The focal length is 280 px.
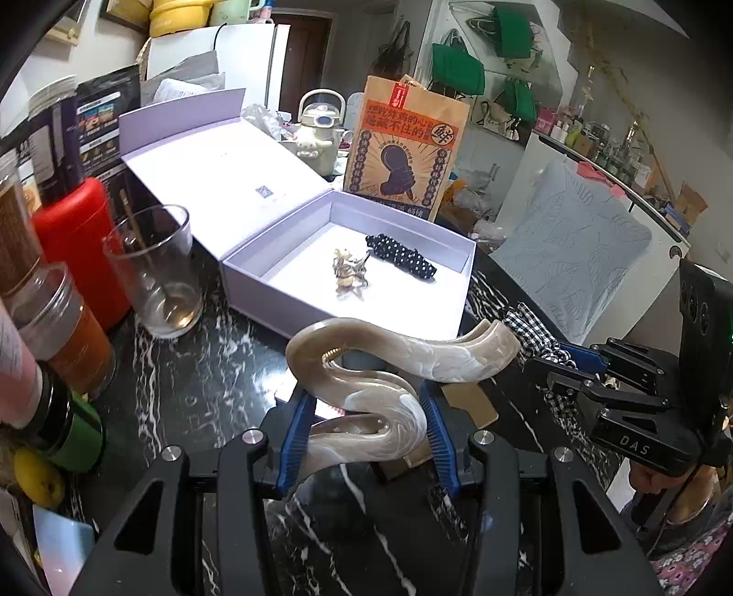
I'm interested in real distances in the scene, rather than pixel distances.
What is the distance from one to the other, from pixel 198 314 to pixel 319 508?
0.697 ft

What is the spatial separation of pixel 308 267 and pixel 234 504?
306 millimetres

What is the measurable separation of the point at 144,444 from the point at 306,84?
408.5cm

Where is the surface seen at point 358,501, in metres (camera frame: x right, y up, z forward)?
(-0.005, -0.140, 0.172)

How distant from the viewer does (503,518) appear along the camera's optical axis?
45 mm

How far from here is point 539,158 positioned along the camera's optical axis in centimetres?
128.1

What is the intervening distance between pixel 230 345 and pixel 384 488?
0.609 feet

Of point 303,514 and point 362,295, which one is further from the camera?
point 362,295

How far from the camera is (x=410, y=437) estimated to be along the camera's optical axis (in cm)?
9.7

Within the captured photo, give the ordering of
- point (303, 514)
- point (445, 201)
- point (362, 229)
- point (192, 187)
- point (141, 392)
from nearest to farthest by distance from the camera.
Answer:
1. point (303, 514)
2. point (141, 392)
3. point (192, 187)
4. point (362, 229)
5. point (445, 201)

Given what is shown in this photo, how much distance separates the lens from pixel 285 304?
0.765 ft

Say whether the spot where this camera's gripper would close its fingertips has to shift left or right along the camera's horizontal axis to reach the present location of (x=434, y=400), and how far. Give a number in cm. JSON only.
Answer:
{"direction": "right", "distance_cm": 2.6}

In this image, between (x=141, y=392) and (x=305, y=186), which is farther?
(x=305, y=186)

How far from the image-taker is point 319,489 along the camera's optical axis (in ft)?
0.571

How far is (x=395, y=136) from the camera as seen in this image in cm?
34.2

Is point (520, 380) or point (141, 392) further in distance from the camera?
point (520, 380)

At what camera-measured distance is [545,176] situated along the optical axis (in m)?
0.720

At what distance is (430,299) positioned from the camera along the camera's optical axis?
1.106 ft

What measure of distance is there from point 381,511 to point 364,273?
0.261m

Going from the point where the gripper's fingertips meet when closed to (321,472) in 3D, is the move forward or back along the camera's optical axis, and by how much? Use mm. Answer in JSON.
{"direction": "forward", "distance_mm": 53}

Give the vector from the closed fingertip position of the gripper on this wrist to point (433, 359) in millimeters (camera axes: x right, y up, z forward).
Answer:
(25, 17, -31)

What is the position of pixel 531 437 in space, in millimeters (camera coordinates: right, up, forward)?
(166, -128, 226)

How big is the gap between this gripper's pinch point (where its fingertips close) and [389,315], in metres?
0.179

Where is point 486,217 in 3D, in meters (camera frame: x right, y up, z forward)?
(0.869, 0.668, 1.809)

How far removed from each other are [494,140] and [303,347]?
2.480 metres

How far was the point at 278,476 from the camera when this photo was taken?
66 mm

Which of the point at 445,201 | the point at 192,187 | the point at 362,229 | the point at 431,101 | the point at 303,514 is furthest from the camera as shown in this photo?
the point at 445,201
